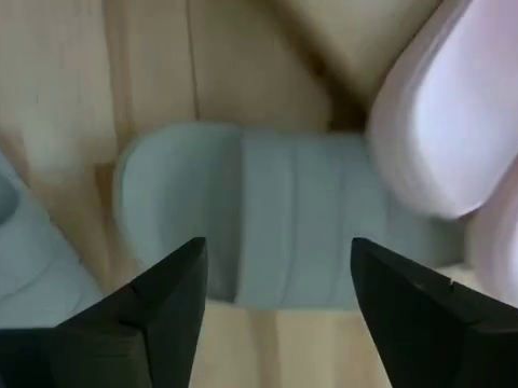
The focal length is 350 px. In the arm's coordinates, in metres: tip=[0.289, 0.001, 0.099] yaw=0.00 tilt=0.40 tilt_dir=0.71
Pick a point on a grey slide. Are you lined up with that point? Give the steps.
Grey slide: at (264, 190)
Going straight down, the gripper lands at: (229, 212)
Error right in the picture ~ 0.015 m
Error up in the picture ~ 0.013 m
Picture right, in the arm's axes = (cos(yaw), sin(yaw)) = (cos(0.00), sin(0.00)) = (1.000, 0.000)
Picture up, in the arm's axes = (-sin(yaw), cos(yaw)) = (0.000, 1.000)
Move = error right * picture right + error up * picture up = 0.015 * (1.000, 0.000) + 0.013 * (0.000, 1.000) = (0.015, 0.013) m
Goal = tip + move = (0.289, 0.001) + (0.015, 0.013) = (0.304, 0.014) m
Length of the move = sqrt(0.015**2 + 0.013**2) = 0.01985 m
Lined up (within 0.02 m)? 0.01985 < 0.02, so yes
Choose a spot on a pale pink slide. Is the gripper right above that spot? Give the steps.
Pale pink slide: at (486, 127)
Going straight down, the gripper lands at: (229, 212)
Error right in the picture ~ 0.129 m
Error up in the picture ~ 0.045 m
Picture right, in the arm's axes = (cos(yaw), sin(yaw)) = (cos(0.00), sin(0.00)) = (1.000, 0.000)
Picture up, in the arm's axes = (-sin(yaw), cos(yaw)) = (0.000, 1.000)
Move = error right * picture right + error up * picture up = 0.129 * (1.000, 0.000) + 0.045 * (0.000, 1.000) = (0.129, 0.045) m
Goal = tip + move = (0.289, 0.001) + (0.129, 0.045) = (0.418, 0.046) m
Length of the move = sqrt(0.129**2 + 0.045**2) = 0.137 m
Lined up (within 0.02 m)? 0.137 >= 0.02, so no
